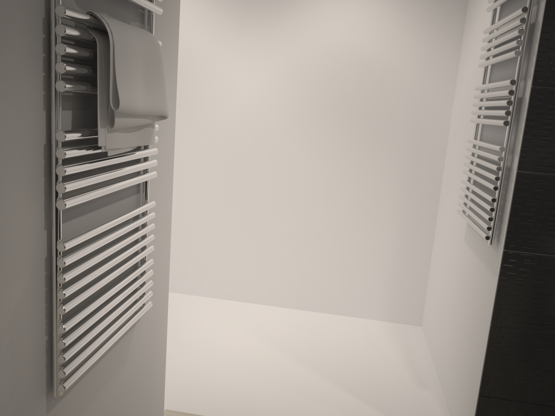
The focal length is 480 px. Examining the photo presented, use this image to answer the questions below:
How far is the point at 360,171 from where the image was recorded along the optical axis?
288cm

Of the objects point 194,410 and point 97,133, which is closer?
point 97,133

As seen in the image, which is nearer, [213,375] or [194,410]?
[194,410]

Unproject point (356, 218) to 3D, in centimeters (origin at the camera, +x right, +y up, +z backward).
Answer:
(48, -16, -293)

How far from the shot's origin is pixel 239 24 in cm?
284

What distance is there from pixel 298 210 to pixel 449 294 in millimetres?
1022

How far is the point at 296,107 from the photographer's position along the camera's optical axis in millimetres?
2875

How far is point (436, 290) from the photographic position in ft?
8.75

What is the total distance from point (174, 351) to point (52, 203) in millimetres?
1687

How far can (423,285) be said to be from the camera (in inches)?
116

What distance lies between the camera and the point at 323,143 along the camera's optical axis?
9.47ft

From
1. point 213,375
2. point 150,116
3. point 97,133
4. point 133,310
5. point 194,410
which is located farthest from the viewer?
point 213,375

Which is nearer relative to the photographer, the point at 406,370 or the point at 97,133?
the point at 97,133

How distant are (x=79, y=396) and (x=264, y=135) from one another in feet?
6.49

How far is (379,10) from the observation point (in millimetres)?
2715

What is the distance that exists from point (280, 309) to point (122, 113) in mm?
2229

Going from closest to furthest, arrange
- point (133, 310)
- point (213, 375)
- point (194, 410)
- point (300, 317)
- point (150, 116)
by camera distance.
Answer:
point (150, 116) < point (133, 310) < point (194, 410) < point (213, 375) < point (300, 317)

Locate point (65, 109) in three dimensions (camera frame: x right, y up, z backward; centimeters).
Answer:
(-45, 17, -101)

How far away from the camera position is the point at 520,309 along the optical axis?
66.8 inches

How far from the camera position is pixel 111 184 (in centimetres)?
116

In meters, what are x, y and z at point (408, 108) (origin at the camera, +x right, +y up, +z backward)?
(0.76, 0.48, -2.78)

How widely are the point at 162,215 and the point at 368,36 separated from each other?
1743 millimetres

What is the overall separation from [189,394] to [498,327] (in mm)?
1311
